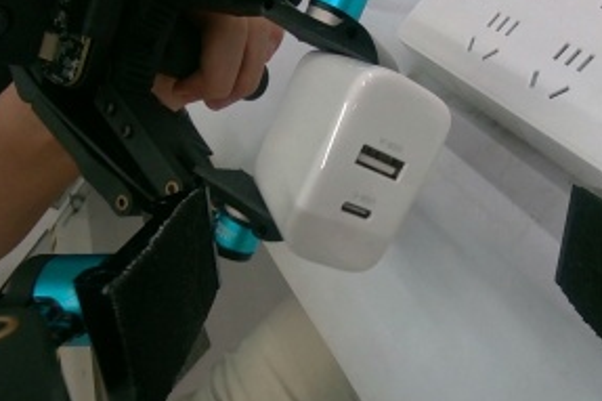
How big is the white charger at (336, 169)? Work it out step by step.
Real size ≈ 5.1 cm
Edges: (295, 253), (387, 69)
Apparent size = sqrt((387 - 295)^2 + (253 - 69)^2) = 206 px
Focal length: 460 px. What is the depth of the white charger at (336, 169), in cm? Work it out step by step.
Distance from the camera = focal length * real size / apparent size = 460 * 5.1 / 206 = 11.4 cm
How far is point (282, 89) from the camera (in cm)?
36.1
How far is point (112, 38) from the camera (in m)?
0.156
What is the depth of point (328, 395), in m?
0.424
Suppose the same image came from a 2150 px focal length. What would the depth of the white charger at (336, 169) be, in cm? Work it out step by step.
Distance from the camera = focal length * real size / apparent size = 2150 * 5.1 / 206 = 53.2 cm
